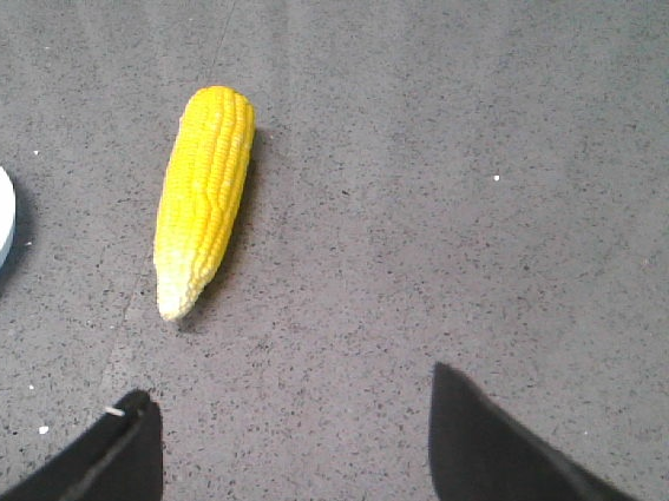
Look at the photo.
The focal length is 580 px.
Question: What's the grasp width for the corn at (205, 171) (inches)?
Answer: roughly 1.8 inches

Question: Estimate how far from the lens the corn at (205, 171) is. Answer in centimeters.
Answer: roughly 35.5 centimeters

